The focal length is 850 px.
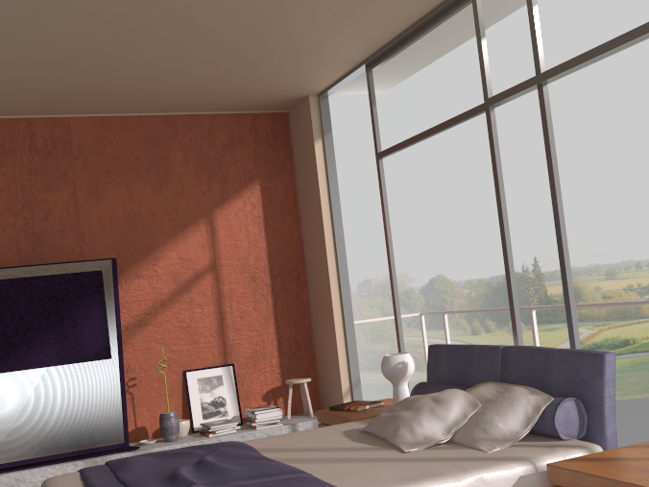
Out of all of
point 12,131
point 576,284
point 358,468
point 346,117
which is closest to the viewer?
point 358,468

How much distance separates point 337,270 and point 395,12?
267cm

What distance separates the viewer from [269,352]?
26.1 ft

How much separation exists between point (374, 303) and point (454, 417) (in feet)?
68.6

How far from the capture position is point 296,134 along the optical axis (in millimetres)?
8118

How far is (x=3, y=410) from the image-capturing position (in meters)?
6.67

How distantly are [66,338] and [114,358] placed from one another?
41cm

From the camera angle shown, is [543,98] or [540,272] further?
[540,272]

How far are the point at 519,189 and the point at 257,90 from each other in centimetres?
1742

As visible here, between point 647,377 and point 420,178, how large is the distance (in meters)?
8.29

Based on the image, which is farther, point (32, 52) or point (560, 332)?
point (560, 332)

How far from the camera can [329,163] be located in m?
7.70

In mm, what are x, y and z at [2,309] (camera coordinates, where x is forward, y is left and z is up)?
(6783, 2529, -521)

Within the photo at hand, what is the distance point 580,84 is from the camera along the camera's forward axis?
23.3 m

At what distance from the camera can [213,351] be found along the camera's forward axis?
777cm

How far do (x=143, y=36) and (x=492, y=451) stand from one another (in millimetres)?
3555

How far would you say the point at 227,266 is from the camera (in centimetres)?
789

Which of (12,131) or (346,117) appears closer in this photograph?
(12,131)

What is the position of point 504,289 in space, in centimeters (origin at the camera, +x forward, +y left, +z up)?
(2378, -507, -130)

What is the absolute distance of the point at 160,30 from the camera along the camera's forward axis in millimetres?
5552

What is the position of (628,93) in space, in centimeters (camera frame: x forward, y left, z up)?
(2286, -825, 407)

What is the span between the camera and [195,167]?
25.8 feet

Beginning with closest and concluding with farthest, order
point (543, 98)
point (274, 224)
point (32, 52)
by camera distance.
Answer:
point (543, 98) → point (32, 52) → point (274, 224)
